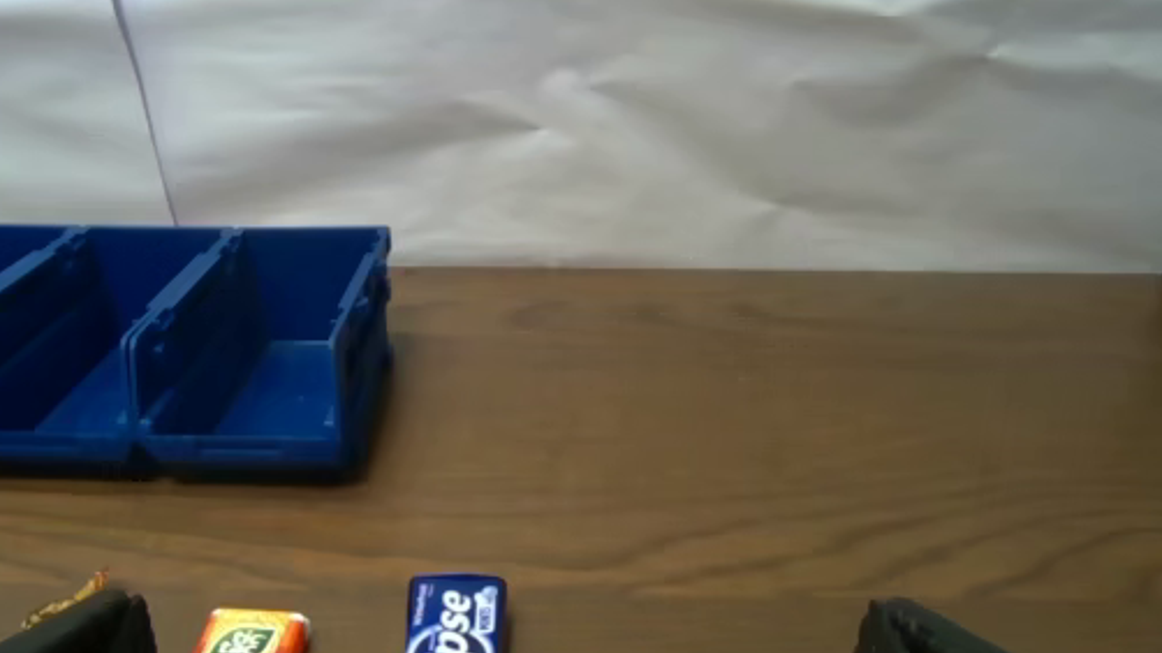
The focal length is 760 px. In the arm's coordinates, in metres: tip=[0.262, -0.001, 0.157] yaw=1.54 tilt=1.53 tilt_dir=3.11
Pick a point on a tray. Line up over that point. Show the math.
Tray: at (100, 371)
Going straight down, the gripper lands: below the picture
Gap right in the picture ≈ -0.260 m
Gap up in the picture ≈ 0.319 m
Picture right, in the arm's axes = (cos(yaw), sin(yaw)) = (cos(1.54), sin(1.54)) = (0.031, 1.000)
Picture up, in the arm's axes = (-sin(yaw), cos(yaw)) = (-1.000, 0.031)
Move = gap right × picture right + gap up × picture up = -0.260 × (0.031, 1.000) + 0.319 × (-1.000, 0.031) = (-0.327, -0.250) m
New position = tip + move = (0.262, -0.001) + (-0.327, -0.250) = (-0.065, -0.251) m
Length of the move = √((-0.327)² + (-0.250)²) = 0.412 m
Already lined up (within 0.02 m)? 0.412 ≥ 0.02, so no
